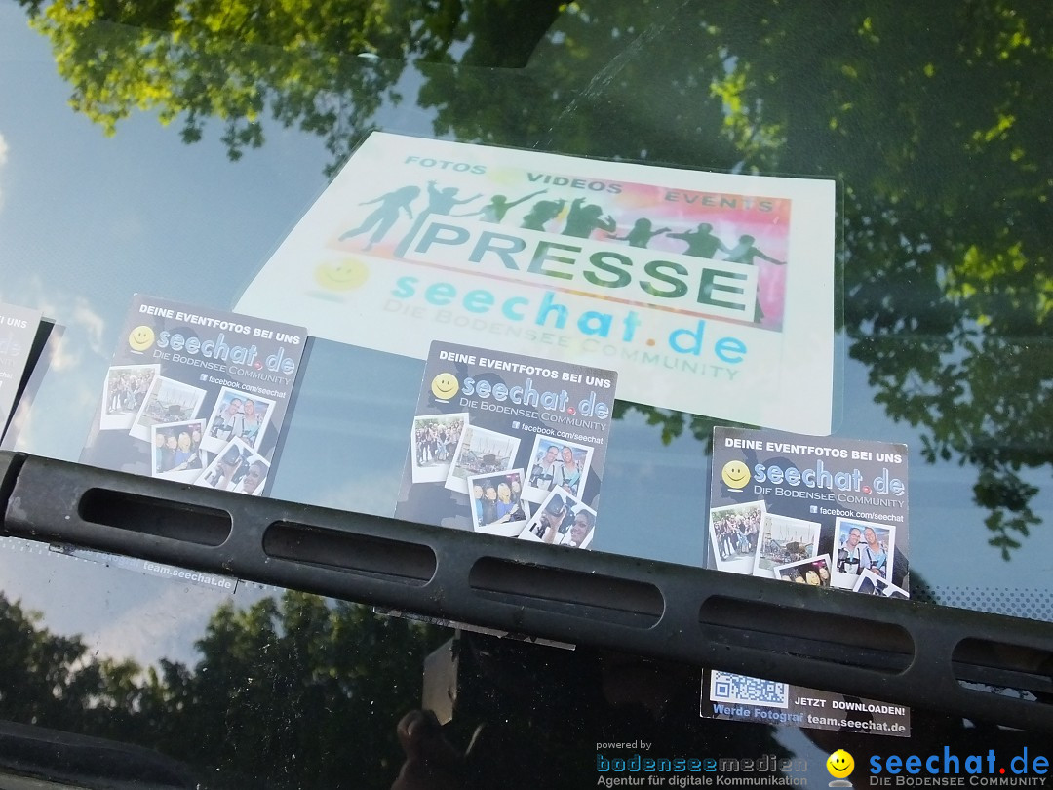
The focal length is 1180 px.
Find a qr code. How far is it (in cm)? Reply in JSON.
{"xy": [748, 690], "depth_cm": 54.8}
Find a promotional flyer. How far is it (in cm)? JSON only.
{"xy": [574, 271], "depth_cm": 65.4}
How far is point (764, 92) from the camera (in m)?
0.73
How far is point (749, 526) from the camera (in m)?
0.57
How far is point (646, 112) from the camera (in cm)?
74.0
